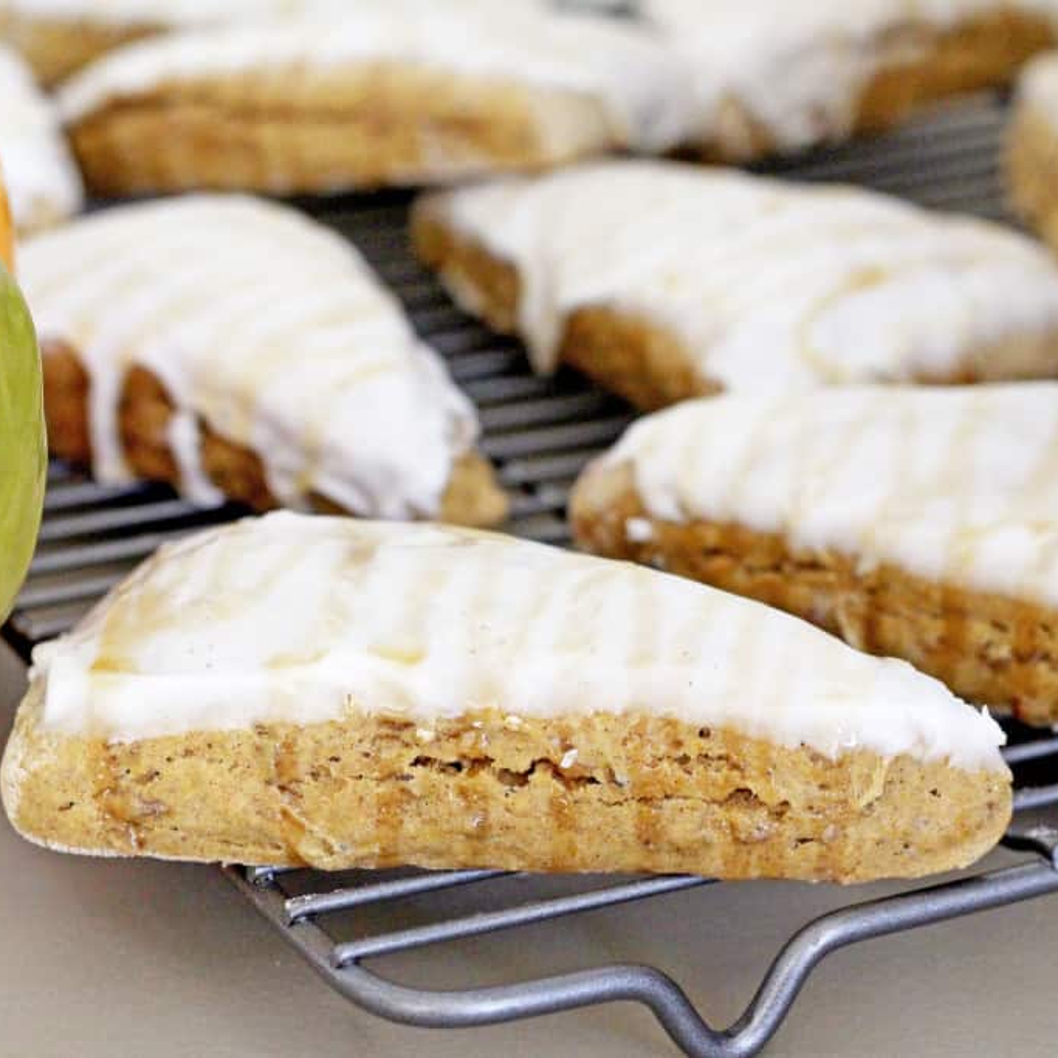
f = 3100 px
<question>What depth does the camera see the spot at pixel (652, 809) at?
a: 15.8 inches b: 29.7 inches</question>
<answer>a: 15.8 inches</answer>
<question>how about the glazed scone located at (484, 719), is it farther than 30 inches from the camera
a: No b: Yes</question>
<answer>a: No</answer>
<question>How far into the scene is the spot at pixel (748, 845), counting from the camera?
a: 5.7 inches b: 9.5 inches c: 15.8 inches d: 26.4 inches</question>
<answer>c: 15.8 inches</answer>
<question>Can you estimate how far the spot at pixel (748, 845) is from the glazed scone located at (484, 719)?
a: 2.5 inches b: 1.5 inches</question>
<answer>b: 1.5 inches</answer>
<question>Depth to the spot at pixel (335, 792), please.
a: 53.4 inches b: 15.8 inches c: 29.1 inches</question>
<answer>b: 15.8 inches</answer>
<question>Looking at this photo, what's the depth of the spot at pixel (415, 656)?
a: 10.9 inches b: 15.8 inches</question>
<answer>b: 15.8 inches</answer>
